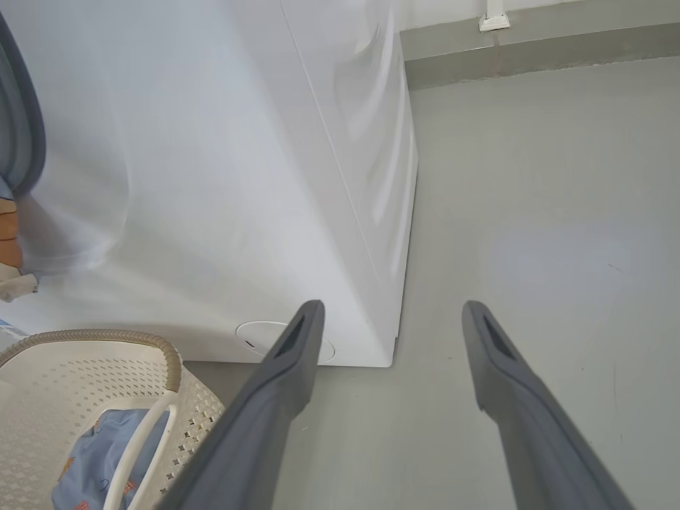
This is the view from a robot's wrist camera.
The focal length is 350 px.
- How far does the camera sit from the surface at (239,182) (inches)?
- 8.2 inches
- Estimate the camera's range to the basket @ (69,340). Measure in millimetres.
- 431 millimetres
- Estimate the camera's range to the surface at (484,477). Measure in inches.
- 12.2 inches
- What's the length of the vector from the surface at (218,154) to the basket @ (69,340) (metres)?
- 0.375 metres
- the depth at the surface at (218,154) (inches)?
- 7.7 inches
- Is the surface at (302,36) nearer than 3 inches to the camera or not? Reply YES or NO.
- NO
